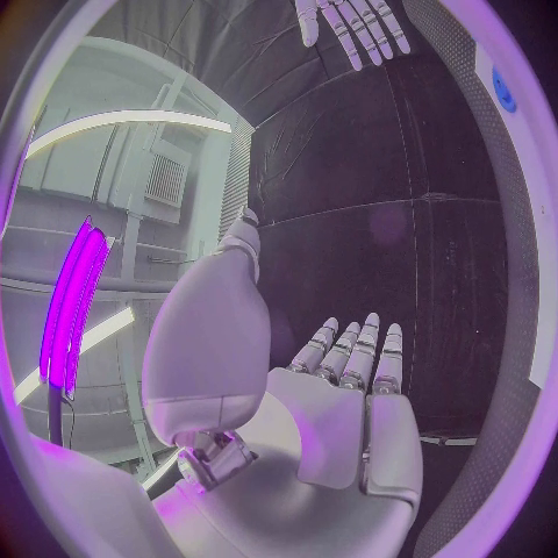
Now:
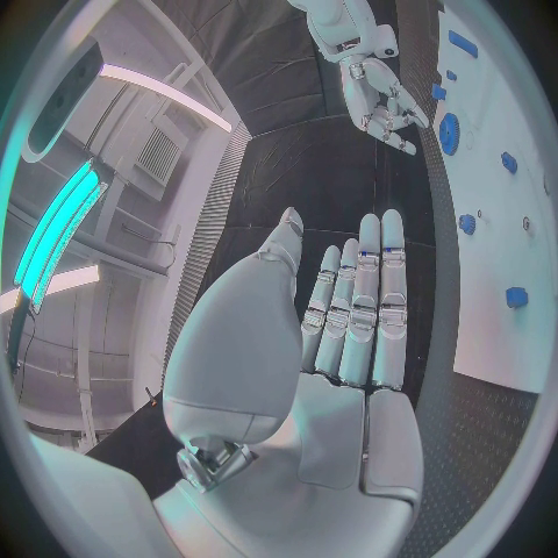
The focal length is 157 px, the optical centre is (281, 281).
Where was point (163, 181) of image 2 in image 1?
[177, 203]
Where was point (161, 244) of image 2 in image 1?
[188, 264]
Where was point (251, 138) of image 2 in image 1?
[254, 130]
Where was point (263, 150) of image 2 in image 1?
[270, 138]
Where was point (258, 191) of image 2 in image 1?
[275, 182]
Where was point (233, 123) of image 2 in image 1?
[231, 122]
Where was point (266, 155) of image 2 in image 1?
[275, 141]
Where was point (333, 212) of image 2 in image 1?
[363, 183]
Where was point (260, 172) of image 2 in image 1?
[273, 162]
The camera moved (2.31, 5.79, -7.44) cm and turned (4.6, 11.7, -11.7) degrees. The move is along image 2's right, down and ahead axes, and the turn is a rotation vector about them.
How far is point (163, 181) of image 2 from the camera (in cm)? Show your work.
Match in image 1: (177, 203)
Lens distortion: too large to triangulate
Depth by eye ≈ 156.3 cm
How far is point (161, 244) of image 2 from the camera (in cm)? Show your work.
Match in image 1: (188, 264)
Lens distortion: too large to triangulate
Depth by eye ≈ 160.9 cm
